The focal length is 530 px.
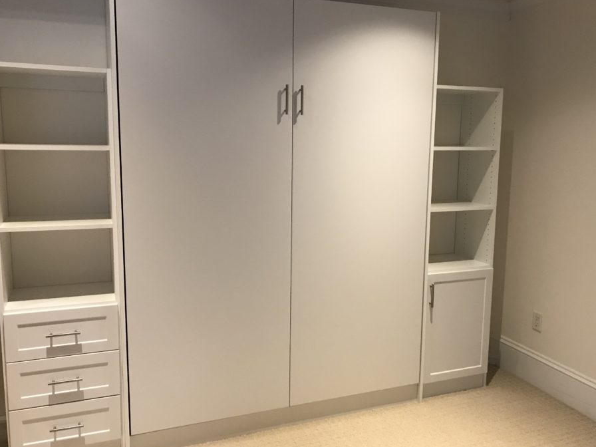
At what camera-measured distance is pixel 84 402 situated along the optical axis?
237cm

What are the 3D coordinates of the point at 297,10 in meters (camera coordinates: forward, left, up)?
(2.47, 0.00, 0.99)

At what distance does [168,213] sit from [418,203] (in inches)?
50.9

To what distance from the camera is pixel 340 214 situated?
8.76 feet

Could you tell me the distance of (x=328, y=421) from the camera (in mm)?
2801

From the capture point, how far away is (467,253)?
331 cm

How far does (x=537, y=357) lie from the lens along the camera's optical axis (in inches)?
126

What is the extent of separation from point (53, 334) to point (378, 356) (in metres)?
1.59

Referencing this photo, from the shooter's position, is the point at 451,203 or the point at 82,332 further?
the point at 451,203

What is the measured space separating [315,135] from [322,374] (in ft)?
4.01

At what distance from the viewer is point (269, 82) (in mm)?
2458

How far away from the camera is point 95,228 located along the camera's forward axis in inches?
94.1

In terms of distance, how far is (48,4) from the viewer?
247 cm

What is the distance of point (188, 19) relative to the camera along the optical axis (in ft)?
7.56

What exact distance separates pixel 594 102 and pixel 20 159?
113 inches

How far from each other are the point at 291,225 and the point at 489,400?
62.1 inches

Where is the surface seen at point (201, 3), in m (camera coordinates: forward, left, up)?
(2.31, 0.42, 0.95)

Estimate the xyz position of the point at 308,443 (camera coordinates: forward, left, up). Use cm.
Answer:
(259, -5, -106)

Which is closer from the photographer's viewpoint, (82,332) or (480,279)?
(82,332)

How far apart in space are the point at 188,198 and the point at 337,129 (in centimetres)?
79
